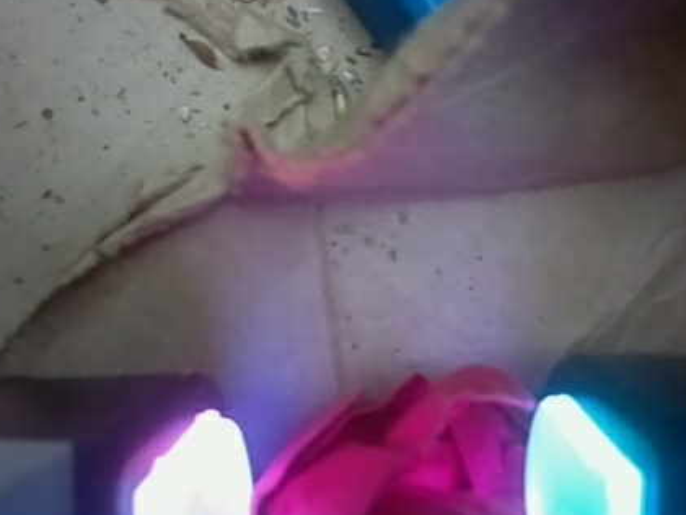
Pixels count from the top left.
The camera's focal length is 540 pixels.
what depth is point (118, 323) at
Round it. Answer in a sentence.
I'd estimate 7 centimeters.

Does the gap between the lens and point (281, 246) exceed 3 centimeters? Reply YES or NO.
YES.

the depth at point (299, 4)? Round it. Tell me briefly.
Around 7 centimeters.

What's the camera depth reading for point (131, 35)? Round it. Tell me briefly.
Roughly 6 centimeters from the viewpoint.

depth of point (633, 299)
Round it. Tell me briefly.
Around 7 centimeters.

Camera distance of point (282, 101)? Round it. Answer in a sentence.
It's about 7 centimeters away.

Checking: how far is point (667, 316) from my camera right now? Round it. Answer in a sentence.
It's roughly 7 centimeters from the lens.

